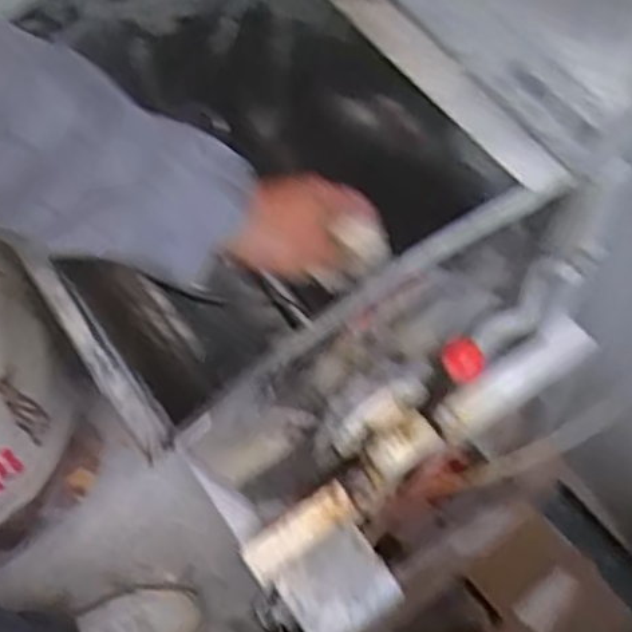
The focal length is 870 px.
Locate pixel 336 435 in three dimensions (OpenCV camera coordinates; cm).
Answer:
(1.8, 10.4, 75.3)

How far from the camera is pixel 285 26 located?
84.8 centimetres

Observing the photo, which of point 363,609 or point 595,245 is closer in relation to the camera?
point 595,245

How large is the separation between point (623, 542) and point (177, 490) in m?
0.630

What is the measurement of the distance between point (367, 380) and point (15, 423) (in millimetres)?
462

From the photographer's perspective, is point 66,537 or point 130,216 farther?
point 66,537

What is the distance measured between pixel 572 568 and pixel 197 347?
50.1 cm

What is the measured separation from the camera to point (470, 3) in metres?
0.650

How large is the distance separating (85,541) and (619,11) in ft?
3.382

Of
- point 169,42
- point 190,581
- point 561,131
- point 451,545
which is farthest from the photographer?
point 190,581

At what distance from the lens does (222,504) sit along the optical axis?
34.59 inches

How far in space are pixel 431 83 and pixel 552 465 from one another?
727 mm

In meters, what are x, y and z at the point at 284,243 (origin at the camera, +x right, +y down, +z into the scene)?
(-0.022, -0.050, 0.599)

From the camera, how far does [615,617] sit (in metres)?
0.959

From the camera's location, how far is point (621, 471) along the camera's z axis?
1.150 meters

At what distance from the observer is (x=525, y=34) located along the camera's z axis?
0.624m

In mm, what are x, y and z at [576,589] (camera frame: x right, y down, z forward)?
(293, 309, 987)

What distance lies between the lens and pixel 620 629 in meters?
0.955

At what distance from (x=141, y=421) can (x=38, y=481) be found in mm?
569

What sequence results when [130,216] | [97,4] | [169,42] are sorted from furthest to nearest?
[169,42] > [97,4] > [130,216]

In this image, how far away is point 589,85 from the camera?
597 mm

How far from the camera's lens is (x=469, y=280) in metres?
0.753

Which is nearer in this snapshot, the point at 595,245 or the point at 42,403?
the point at 595,245
